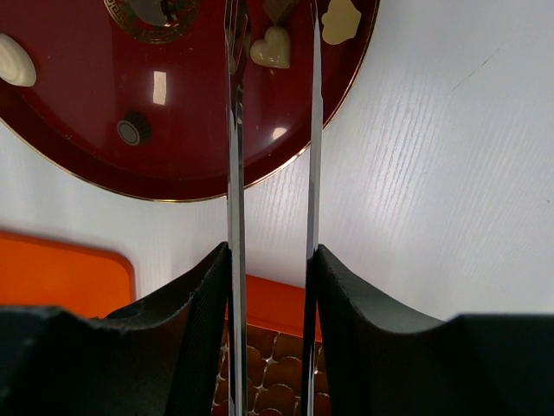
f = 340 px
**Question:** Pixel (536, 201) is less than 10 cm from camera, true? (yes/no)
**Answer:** No

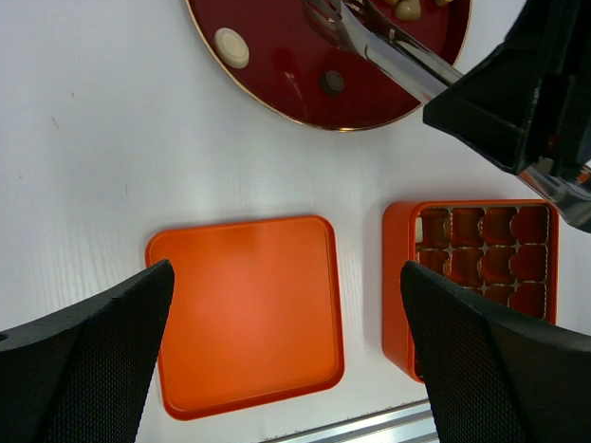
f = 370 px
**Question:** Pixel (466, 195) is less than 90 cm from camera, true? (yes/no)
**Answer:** Yes

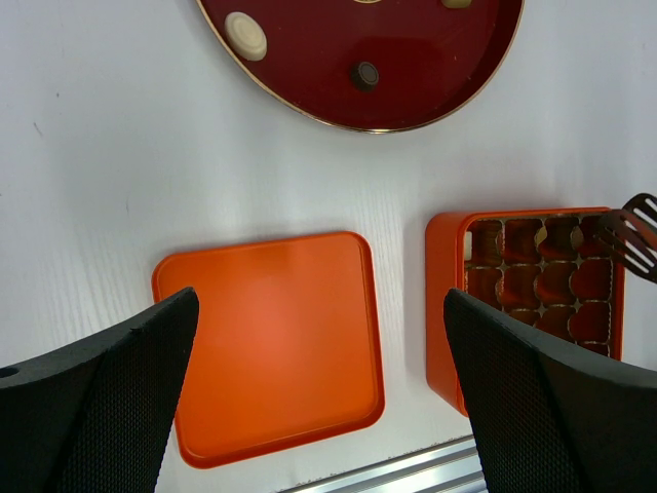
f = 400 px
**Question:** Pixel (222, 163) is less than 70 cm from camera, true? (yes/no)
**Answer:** Yes

